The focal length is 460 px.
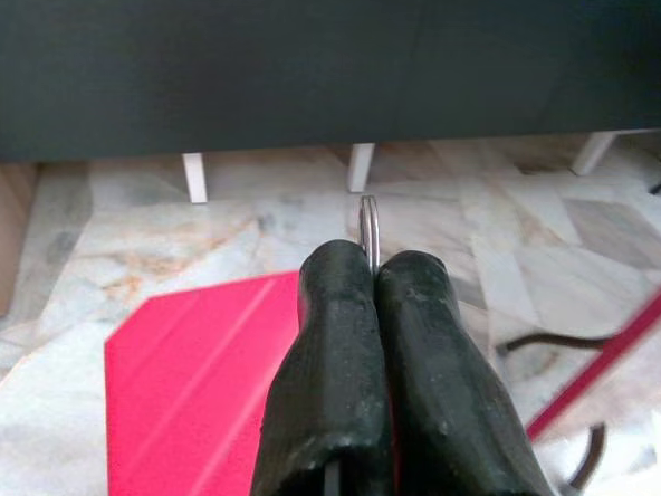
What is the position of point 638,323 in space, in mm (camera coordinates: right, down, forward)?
(267, 65, 387)

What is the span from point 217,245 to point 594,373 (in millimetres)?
809

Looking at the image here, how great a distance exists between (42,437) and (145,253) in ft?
1.327

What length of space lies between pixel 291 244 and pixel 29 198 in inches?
23.85

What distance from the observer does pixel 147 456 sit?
0.321 meters

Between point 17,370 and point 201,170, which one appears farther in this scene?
point 201,170

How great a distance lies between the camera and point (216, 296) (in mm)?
418

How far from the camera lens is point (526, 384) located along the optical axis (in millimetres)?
903

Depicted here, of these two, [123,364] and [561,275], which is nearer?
[123,364]

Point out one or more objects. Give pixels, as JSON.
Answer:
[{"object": "thin silver key ring", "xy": [369, 230]}]

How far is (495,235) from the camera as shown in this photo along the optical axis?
119.6 centimetres

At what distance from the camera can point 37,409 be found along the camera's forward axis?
76.6cm

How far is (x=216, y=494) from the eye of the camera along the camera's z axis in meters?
0.308

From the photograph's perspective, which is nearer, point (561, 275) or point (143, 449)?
point (143, 449)

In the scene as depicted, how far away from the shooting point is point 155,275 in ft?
3.186

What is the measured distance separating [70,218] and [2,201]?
0.478 ft

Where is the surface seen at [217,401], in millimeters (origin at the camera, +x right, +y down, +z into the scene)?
(-88, 119, 351)

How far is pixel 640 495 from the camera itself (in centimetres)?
78.6
